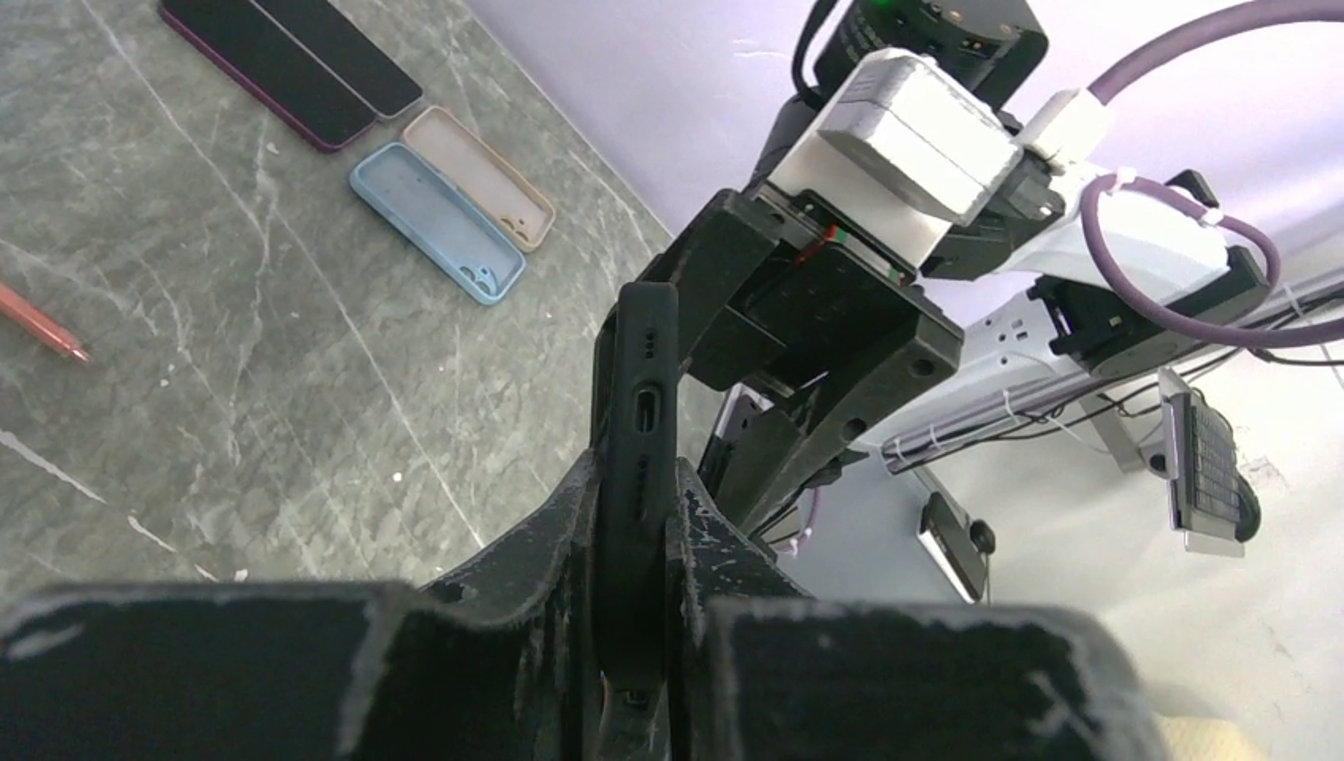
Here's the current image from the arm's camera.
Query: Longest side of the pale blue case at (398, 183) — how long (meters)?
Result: I make the pale blue case at (398, 183) about 0.156 meters.
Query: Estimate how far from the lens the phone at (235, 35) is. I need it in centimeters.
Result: Approximately 51.6 centimeters.
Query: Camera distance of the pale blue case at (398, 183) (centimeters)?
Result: 57.1 centimeters or so.
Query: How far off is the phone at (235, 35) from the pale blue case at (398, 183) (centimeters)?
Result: ~15.3 centimeters
